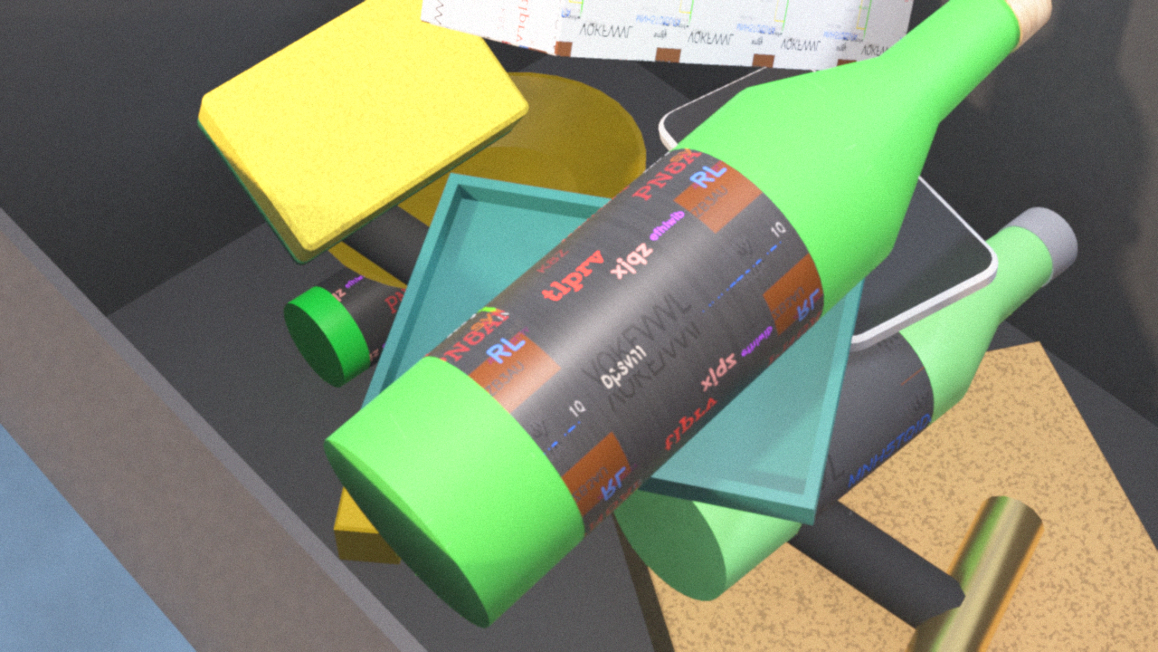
Verify: the spot at pixel x=355, y=126 has smaller depth from the camera than the bottle located at x=656, y=313. Yes or no? -> No
Verify: the spot at pixel x=498, y=44 has smaller depth from the camera than the sponge located at x=357, y=120. Yes or no? -> No
Verify: the spot at pixel x=483, y=605 has smaller depth from the camera than the spot at pixel x=1068, y=472. Yes or no? -> Yes
